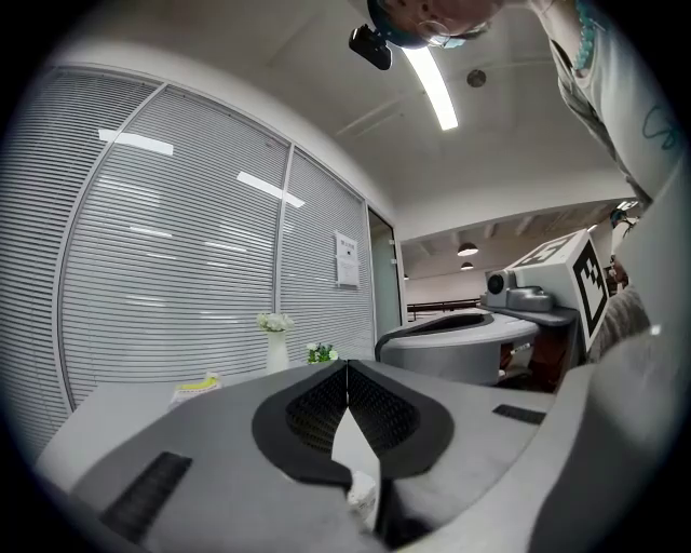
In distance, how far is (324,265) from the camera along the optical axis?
1.322 meters

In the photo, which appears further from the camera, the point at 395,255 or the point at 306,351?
the point at 395,255

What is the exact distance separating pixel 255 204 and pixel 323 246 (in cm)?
62.1

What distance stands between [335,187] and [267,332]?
5.173 feet

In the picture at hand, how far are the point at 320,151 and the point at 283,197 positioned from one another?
877mm

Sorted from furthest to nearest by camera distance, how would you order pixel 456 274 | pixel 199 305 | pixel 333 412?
pixel 456 274 → pixel 199 305 → pixel 333 412

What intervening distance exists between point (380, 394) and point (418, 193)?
334.9 centimetres

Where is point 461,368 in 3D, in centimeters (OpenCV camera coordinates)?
(6.2, 4.9, 6.9)

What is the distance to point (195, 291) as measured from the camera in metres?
0.599

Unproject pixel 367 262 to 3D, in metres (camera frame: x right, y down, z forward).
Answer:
(0.250, -0.170, 1.861)

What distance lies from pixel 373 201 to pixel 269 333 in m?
2.232

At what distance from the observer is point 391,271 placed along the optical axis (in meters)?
2.698

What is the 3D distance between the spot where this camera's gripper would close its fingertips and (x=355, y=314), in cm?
148.2

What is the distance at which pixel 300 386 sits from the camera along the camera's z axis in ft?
0.221

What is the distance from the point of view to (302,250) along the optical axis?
1164mm

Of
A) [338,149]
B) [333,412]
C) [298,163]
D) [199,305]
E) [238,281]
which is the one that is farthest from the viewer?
[338,149]

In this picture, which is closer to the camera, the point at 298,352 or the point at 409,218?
the point at 298,352

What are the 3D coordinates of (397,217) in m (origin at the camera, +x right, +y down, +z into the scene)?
(0.990, -1.151, 2.915)

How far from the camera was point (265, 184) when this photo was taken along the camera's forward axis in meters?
0.955

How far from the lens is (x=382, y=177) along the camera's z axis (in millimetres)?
2743

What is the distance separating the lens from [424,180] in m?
2.605

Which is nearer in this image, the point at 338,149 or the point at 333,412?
the point at 333,412

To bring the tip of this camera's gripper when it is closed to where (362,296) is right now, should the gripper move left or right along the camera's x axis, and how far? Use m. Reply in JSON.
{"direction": "right", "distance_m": 0.161}

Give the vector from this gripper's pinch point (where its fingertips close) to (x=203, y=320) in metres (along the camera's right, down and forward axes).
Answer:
(-0.685, 0.150, 0.498)

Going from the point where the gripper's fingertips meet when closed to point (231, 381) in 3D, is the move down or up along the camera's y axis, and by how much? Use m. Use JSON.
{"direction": "down", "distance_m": 0.424}

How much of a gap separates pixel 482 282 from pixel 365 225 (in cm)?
407.4

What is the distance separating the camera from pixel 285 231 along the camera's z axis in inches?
41.65
